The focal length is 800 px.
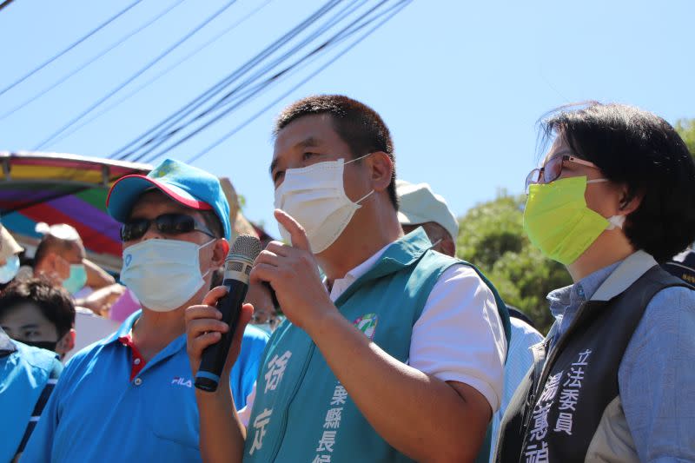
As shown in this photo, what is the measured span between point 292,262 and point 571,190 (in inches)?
41.4

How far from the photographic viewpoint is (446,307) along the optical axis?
2.37 meters

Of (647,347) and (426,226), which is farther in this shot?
(426,226)

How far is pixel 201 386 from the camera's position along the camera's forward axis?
93.7 inches

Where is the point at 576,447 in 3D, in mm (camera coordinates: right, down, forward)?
(622, 588, 2164)

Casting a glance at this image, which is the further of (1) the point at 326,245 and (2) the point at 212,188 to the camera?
(2) the point at 212,188

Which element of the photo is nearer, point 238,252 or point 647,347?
point 647,347

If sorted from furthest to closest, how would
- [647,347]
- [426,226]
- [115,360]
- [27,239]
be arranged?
[27,239], [426,226], [115,360], [647,347]

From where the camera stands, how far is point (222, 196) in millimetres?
4039

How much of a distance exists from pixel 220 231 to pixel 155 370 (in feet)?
2.79

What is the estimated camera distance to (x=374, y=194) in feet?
9.91

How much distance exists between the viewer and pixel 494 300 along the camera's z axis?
98.2 inches

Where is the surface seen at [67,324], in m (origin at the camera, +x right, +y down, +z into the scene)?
(-1.69, 0.56, 4.80)

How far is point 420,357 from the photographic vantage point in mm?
2271

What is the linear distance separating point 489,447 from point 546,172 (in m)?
1.01

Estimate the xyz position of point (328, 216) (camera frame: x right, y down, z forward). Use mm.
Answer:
(-68, -54, 2902)

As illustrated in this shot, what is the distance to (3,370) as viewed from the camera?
12.6 feet

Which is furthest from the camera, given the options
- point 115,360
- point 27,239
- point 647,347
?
point 27,239

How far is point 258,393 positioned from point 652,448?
1380 mm

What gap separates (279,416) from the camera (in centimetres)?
255

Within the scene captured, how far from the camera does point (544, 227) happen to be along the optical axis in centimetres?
284

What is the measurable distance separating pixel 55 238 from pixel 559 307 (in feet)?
18.9

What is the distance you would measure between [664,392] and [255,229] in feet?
30.3
